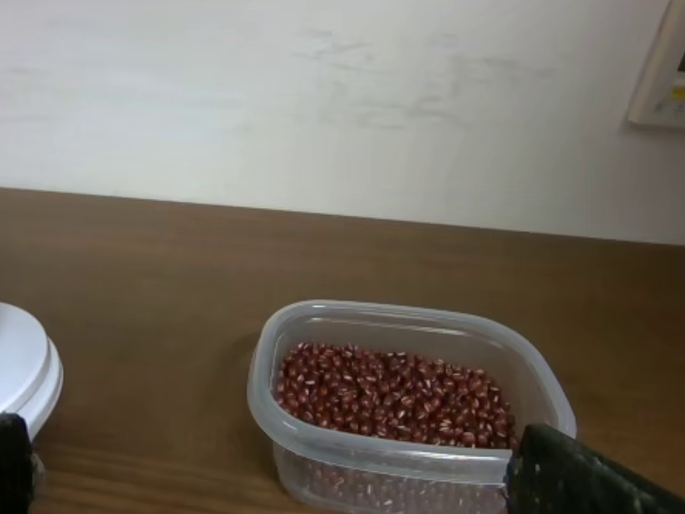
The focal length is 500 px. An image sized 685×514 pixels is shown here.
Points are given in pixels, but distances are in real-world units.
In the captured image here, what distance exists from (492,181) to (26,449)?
1.947ft

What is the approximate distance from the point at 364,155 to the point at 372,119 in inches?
1.64

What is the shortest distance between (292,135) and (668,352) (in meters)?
0.418

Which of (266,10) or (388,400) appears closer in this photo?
(388,400)

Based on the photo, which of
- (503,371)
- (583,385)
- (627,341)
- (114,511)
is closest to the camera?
(114,511)

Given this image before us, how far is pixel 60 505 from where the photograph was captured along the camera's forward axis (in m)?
0.248

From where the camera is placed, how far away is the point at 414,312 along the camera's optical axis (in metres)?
0.323

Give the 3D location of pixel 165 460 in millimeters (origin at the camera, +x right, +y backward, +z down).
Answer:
(-104, -283, 121)

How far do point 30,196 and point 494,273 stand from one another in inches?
21.79

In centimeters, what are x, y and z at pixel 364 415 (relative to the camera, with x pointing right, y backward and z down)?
(1.1, -26.8, 8.4)

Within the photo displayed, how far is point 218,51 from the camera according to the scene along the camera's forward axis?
53.8cm

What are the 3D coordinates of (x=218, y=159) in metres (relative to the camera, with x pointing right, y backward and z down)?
(-0.151, -0.594, -0.118)

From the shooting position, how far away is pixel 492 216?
638mm

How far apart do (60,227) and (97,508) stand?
36.3 cm

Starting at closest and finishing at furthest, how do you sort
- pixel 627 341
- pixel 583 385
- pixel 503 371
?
pixel 503 371, pixel 583 385, pixel 627 341

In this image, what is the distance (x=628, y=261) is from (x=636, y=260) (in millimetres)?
13

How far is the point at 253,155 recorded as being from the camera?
23.31 inches

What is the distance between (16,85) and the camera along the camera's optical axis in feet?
1.785

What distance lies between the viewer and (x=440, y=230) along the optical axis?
0.624m

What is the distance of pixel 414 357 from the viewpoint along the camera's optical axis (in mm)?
320

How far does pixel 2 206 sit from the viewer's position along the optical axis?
551 millimetres

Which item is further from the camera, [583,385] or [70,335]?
[583,385]
